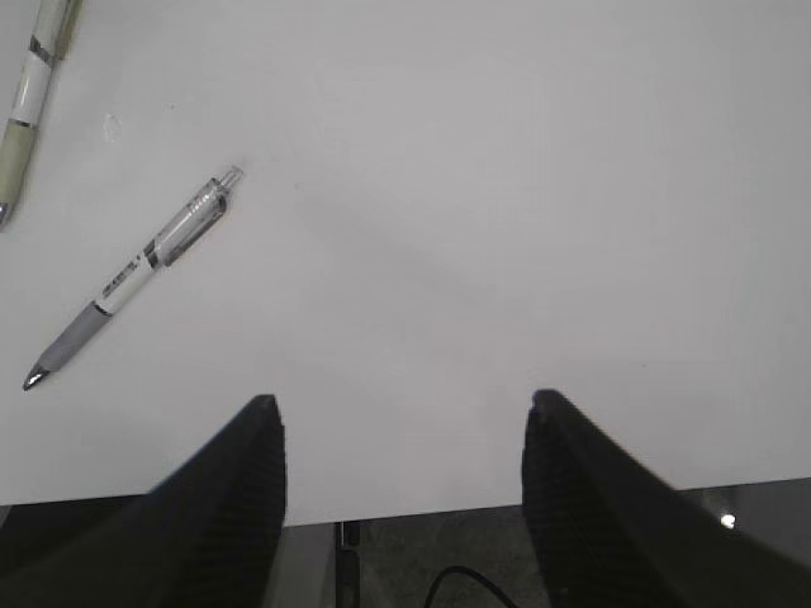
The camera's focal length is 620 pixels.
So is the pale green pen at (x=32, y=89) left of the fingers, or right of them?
left
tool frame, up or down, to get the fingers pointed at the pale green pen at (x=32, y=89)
up
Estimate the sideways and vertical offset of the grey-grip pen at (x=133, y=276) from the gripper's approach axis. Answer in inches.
5.1 inches left / 2.1 inches down
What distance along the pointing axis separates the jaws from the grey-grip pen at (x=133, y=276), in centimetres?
~18.5 centimetres
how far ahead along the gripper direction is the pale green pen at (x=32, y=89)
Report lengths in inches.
~8.4 inches
